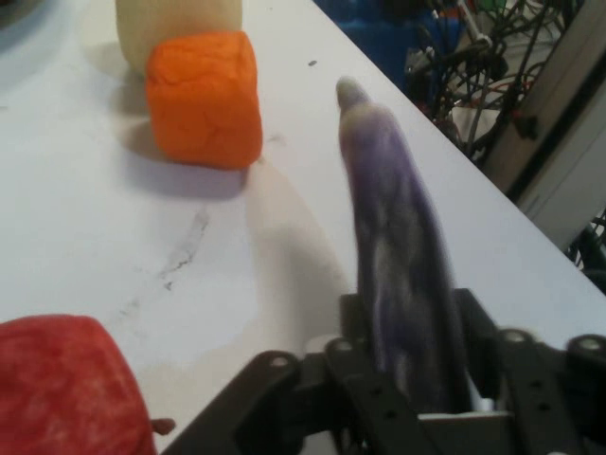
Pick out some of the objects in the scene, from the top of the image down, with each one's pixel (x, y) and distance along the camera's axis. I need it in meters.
beige cylinder: [142, 25], 0.284 m
orange block: [203, 99], 0.254 m
red object: [66, 388], 0.141 m

